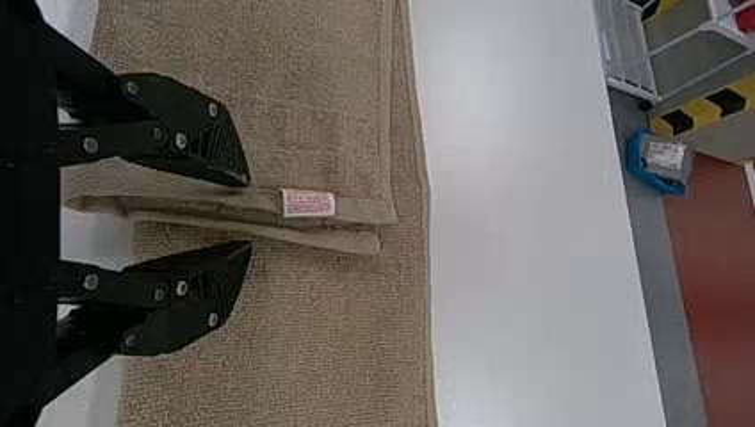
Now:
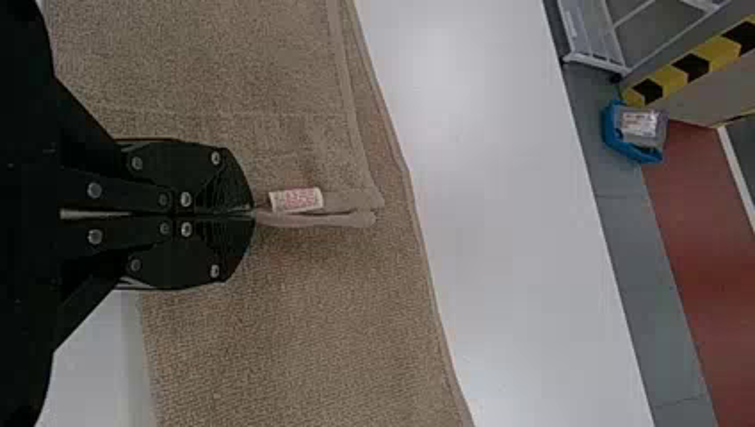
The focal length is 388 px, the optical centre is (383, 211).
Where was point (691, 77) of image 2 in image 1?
[725, 112]
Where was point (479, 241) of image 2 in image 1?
[522, 293]
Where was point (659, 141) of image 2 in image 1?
[684, 174]
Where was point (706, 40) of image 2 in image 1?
[744, 76]
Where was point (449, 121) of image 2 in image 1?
[502, 168]
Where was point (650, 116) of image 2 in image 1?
[678, 148]
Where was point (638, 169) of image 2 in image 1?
[659, 200]
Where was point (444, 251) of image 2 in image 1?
[488, 302]
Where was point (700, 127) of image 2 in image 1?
[727, 162]
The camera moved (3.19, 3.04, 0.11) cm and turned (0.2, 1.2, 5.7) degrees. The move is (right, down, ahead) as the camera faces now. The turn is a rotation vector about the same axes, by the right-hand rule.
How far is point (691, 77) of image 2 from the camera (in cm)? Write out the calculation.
Match in image 1: (725, 112)
Lens distortion: small
With the camera's turn undone = (725, 112) rotated by (-0.2, -1.2, -5.7) degrees = (699, 83)
Parallax in x = 699 − 691 = 8 px, too small to triangulate
Depth ≈ 173.3 cm
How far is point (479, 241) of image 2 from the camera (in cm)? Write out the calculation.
Match in image 1: (522, 293)
Lens distortion: small
With the camera's turn undone = (522, 293) rotated by (-0.2, -1.2, -5.7) degrees = (520, 280)
Parallax in x = 520 − 479 = 41 px
Pixels from centre = 520 − 383 = 137 px
Depth = (focal length × move right − pixels from centre × move ahead) ÷ parallax = (388 × 3.19 − 137 × 0.11) ÷ 41 = (1237.72 − 15.07) ÷ 41 = 1222.65 ÷ 41 = 29.8 cm
